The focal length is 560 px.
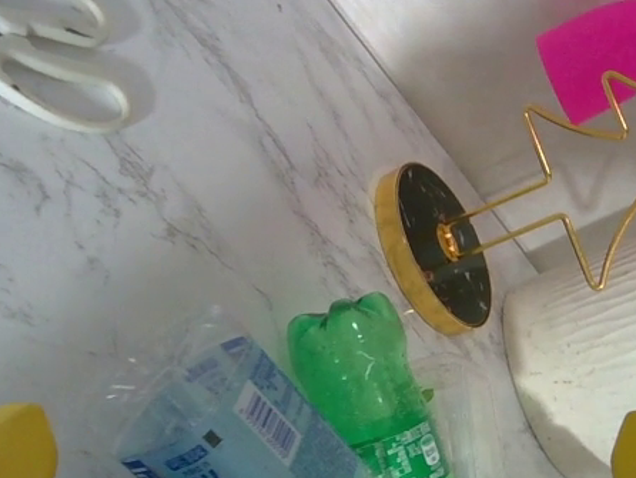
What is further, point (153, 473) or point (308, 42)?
point (308, 42)

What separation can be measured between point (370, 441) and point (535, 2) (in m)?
0.442

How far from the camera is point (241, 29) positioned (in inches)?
15.81

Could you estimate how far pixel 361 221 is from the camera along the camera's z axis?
1.393ft

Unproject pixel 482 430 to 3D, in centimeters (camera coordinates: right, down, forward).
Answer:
(9.8, 11.4, 32.5)

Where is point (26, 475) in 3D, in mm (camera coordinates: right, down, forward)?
(-46, 38, 87)

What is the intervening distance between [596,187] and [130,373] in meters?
0.586

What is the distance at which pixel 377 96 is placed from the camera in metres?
0.542

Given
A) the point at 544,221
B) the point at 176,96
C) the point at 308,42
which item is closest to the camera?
the point at 176,96

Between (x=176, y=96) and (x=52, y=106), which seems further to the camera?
(x=176, y=96)

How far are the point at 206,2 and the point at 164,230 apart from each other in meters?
0.188

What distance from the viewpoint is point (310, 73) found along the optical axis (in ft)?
1.492

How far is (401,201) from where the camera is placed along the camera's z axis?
1.451 ft

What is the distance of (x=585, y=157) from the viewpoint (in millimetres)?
618

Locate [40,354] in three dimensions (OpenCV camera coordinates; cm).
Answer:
(-10.3, 4.3, 20.6)

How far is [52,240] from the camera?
8.99 inches

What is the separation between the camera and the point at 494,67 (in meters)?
0.566

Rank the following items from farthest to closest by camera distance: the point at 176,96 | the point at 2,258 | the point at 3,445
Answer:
the point at 176,96, the point at 2,258, the point at 3,445

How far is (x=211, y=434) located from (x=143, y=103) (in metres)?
0.188

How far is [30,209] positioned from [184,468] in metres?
0.121

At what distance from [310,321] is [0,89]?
17.2cm

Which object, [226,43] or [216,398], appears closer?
[216,398]

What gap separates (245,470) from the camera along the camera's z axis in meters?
0.189
